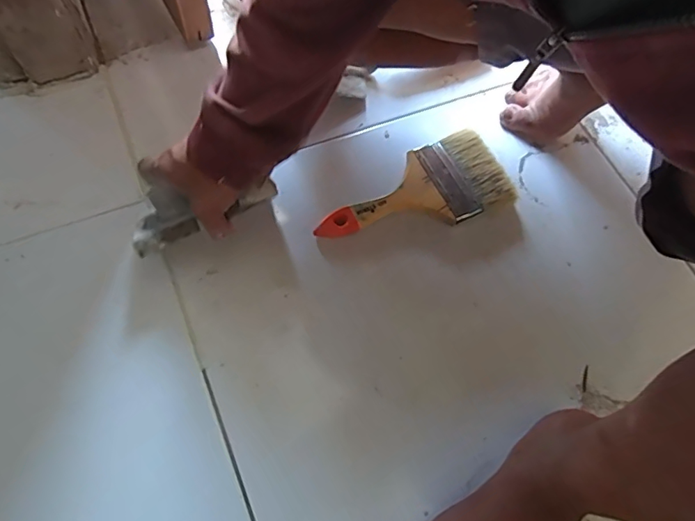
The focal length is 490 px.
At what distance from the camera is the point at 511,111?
0.577 metres

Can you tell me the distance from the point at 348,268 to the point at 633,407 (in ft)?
0.941

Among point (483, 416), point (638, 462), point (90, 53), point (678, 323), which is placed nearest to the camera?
point (638, 462)

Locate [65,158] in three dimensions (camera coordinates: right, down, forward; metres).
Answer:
(-0.302, -0.109, 0.524)

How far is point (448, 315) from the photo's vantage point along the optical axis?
19.55 inches

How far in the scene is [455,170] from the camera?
1.747 feet

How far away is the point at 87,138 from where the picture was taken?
0.539 metres

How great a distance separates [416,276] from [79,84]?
0.438m

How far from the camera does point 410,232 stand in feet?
1.680

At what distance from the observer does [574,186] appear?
0.558 meters

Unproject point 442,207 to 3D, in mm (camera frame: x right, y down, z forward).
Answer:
(100, -56, 516)

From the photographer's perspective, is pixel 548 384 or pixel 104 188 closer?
pixel 548 384

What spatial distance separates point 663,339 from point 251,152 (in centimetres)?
43.3

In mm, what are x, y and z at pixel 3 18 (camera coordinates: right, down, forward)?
(-332, -234, 473)

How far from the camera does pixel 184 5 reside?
0.535m

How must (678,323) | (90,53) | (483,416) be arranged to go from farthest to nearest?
(90,53) > (678,323) > (483,416)

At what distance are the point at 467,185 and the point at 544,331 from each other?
0.169 meters

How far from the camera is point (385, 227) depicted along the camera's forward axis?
0.510m

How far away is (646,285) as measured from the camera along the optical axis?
515mm

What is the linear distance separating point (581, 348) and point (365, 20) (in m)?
0.362

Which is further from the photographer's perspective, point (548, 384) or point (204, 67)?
point (204, 67)

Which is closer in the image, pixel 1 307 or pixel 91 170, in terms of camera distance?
pixel 1 307

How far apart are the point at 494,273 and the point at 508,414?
0.142 m
